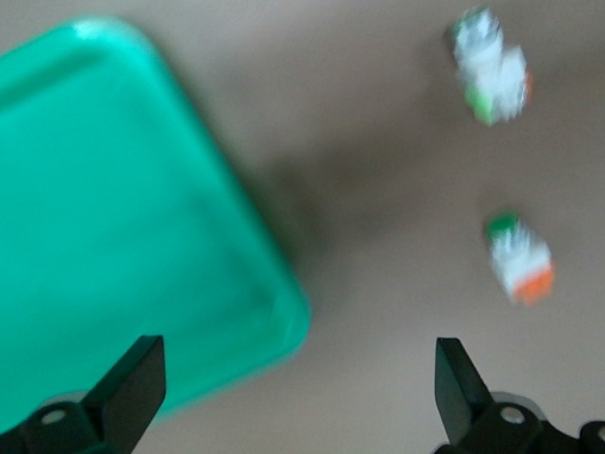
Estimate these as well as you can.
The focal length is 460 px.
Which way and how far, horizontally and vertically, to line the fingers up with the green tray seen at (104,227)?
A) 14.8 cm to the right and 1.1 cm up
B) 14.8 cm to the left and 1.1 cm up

B

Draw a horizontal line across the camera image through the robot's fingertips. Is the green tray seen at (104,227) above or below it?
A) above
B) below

A

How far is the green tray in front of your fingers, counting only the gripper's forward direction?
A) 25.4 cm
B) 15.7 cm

B

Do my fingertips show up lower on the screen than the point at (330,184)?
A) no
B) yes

B

